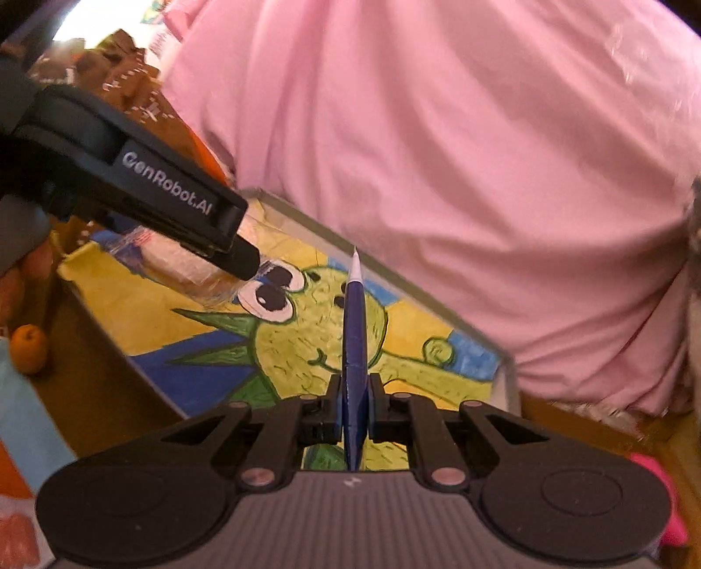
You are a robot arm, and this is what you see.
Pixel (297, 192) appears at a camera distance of 35 cm.
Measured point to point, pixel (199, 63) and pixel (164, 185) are 42 cm apart.
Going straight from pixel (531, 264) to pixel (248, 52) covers 42 cm.
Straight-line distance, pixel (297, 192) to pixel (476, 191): 19 cm.
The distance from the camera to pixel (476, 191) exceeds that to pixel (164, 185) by 23 cm.
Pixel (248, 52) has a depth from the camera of 30 cm.
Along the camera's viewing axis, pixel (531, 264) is 30 cm out.
